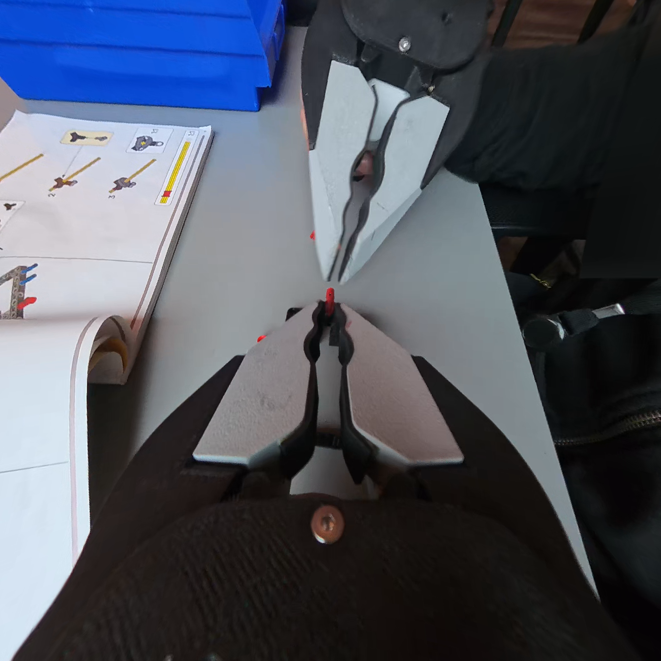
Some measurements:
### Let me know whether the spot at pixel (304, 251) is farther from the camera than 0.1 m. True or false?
True.

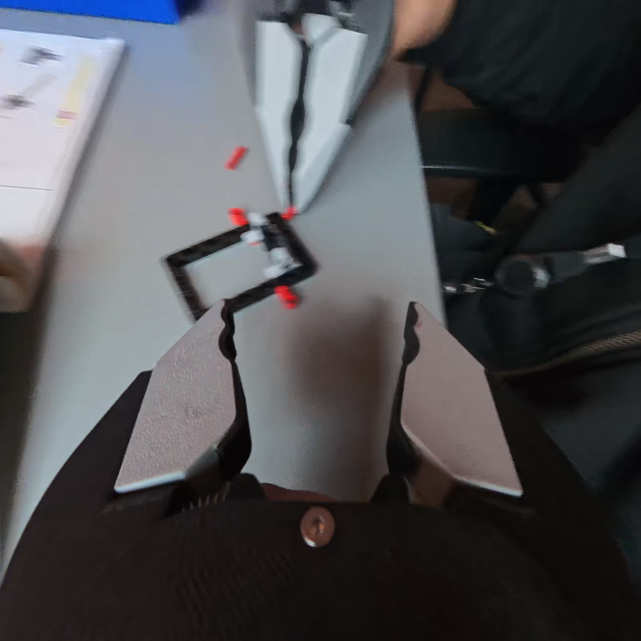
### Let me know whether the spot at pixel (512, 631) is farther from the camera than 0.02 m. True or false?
True.

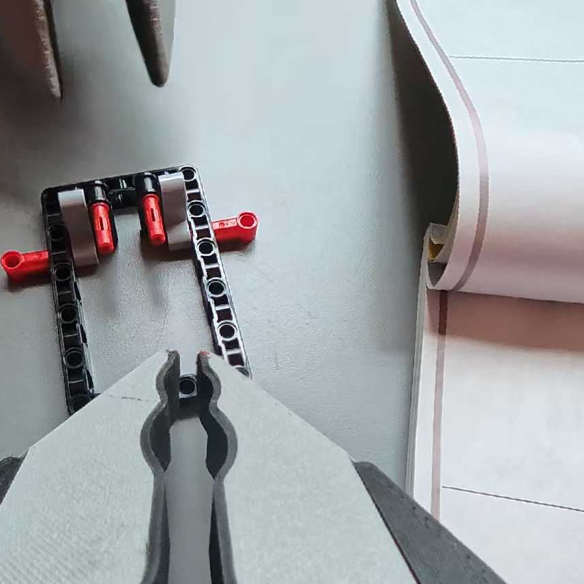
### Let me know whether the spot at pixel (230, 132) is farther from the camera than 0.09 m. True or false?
True.

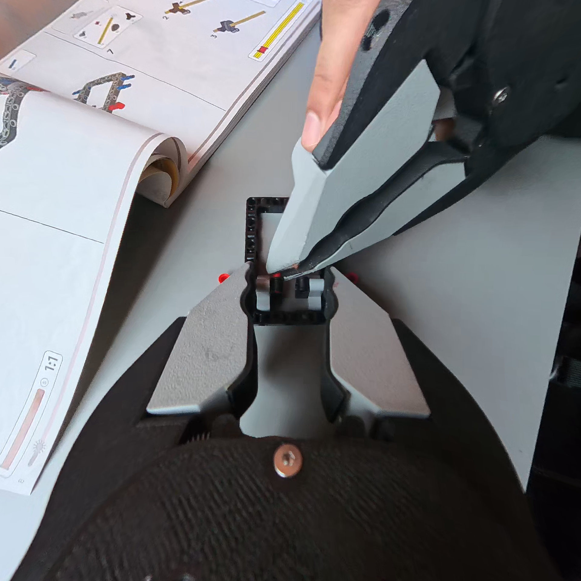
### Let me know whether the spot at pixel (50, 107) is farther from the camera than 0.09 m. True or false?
True.

